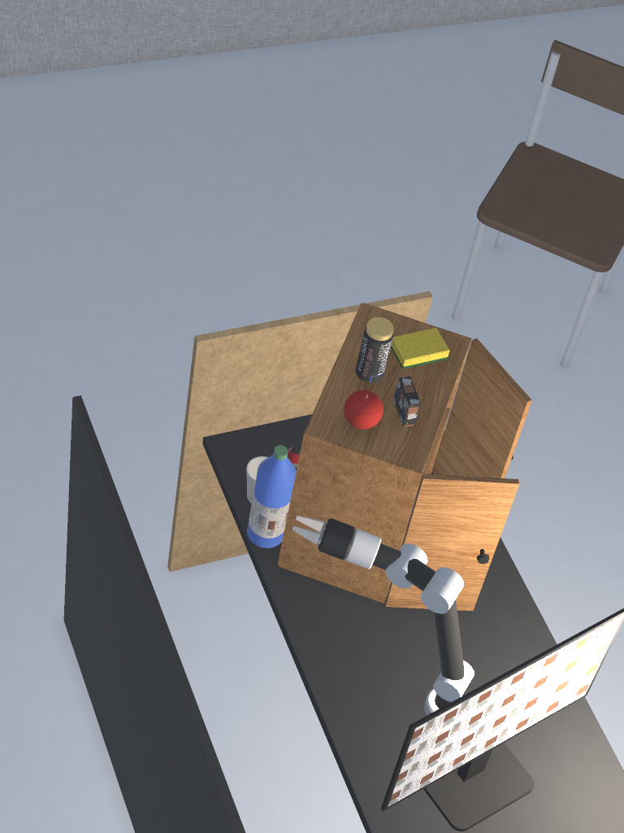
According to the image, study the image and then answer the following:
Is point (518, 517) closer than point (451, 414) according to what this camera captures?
No

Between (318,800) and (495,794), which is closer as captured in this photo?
(495,794)

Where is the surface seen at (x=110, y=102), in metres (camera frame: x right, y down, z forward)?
(-0.703, -1.094, 6.014)

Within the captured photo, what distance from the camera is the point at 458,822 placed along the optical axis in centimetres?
363.0

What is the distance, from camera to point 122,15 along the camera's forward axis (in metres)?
5.987

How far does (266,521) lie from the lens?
3.950m

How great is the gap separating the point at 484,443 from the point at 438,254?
6.093ft

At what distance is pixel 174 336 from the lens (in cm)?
535.3

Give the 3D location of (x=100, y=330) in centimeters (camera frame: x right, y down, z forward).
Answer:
(-65.3, -26.5, 532.8)

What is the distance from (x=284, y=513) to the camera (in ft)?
12.952

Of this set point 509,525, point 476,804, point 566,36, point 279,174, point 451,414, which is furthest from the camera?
point 566,36

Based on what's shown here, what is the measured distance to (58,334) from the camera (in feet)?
17.371

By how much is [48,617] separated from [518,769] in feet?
4.892

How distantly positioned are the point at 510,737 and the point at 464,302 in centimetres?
214.0

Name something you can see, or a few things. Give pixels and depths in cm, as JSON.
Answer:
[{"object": "bottle", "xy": [271, 499], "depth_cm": 388.8}, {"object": "box", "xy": [406, 401], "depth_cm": 363.7}]

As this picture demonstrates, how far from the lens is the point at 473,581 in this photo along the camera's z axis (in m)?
3.896

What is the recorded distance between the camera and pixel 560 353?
552.4 cm

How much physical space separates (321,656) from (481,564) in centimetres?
41.2
